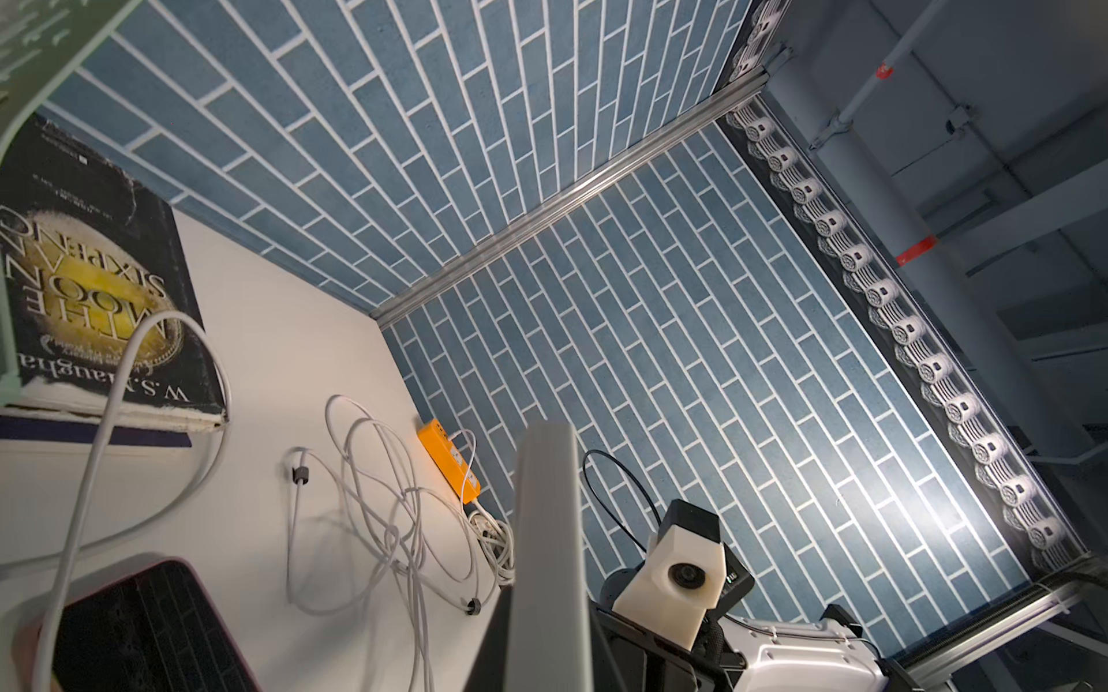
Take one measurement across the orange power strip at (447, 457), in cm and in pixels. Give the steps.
Real size ≈ 15.9 cm
Opposite edges: (425, 424), (475, 498)
Size in the image = √((475 - 425)² + (498 - 424)²) = 89 px
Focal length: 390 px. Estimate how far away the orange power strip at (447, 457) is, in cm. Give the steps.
Distance = focal length × real size / size in the image = 390 × 15.9 / 89 = 69.7 cm
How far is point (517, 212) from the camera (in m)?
0.789
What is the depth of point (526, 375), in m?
0.799
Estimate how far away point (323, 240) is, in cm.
57.9
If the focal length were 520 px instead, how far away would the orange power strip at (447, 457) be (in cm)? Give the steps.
Distance = focal length × real size / size in the image = 520 × 15.9 / 89 = 92.9 cm
